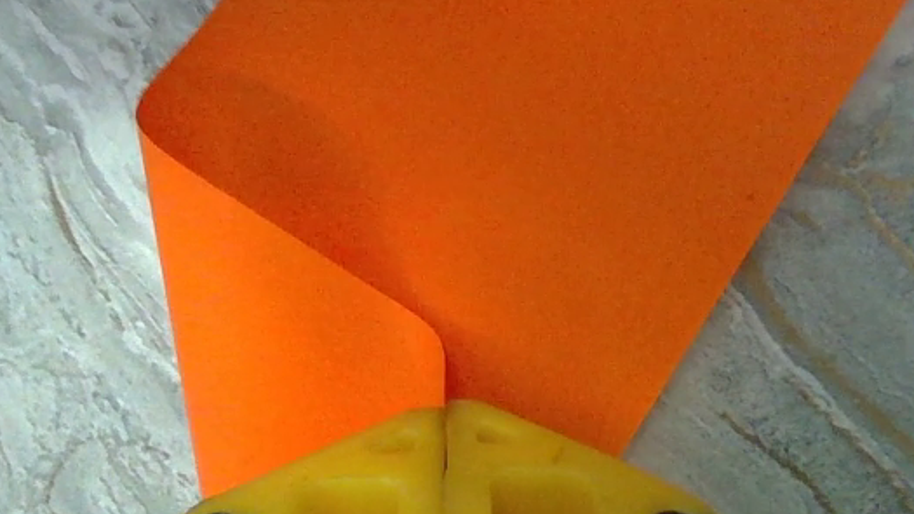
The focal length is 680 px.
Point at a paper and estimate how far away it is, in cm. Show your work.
Location: (479, 133)
Endpoints: (145, 154), (850, 83)
Size in the image = √((850 - 145)² + (154 - 83)²) = 709 px
Actual size ≈ 11.3 cm
Depth = focal length · actual size / size in the image = 680 · 11.3 / 709 = 10.8 cm
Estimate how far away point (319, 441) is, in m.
0.11
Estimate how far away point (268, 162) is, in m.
0.12
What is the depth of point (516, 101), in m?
0.10
